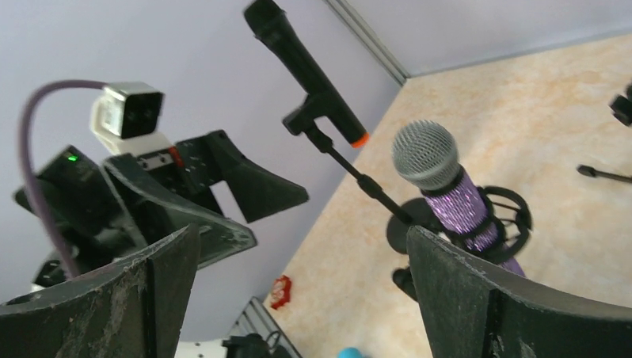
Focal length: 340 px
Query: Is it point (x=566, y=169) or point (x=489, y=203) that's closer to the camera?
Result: point (x=489, y=203)
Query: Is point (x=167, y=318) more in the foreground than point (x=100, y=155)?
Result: yes
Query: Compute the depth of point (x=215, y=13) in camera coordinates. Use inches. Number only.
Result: 29.6
